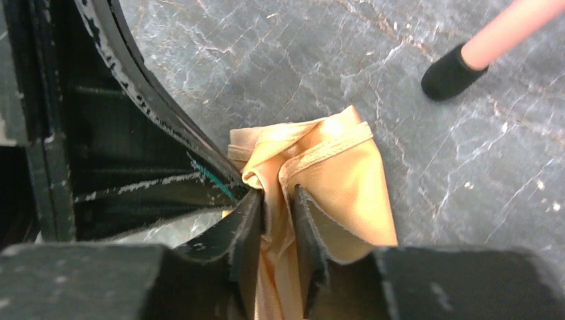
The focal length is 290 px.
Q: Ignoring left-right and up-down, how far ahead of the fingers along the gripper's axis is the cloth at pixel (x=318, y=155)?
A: 13 mm
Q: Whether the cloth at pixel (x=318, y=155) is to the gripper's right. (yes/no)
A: yes
